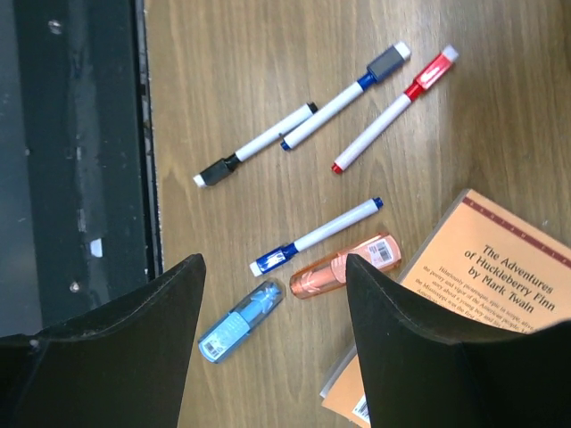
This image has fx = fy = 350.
To slide the red marker seen at column 441, row 64 toward the centre of the photo, which side of it should you push on, left or right?
right

A person facing the same way as the camera: which side of the blue marker seen at column 225, row 336 is the red marker seen at column 441, row 64 on for them, left or right?
right

Which side of centre, left or right, is the only one the blue pen seen at column 397, row 53 is absent from?
left

If someone said the blue marker seen at column 225, row 336 is to the right of the blue pen seen at column 397, row 53 in this photo, would they be right?
no

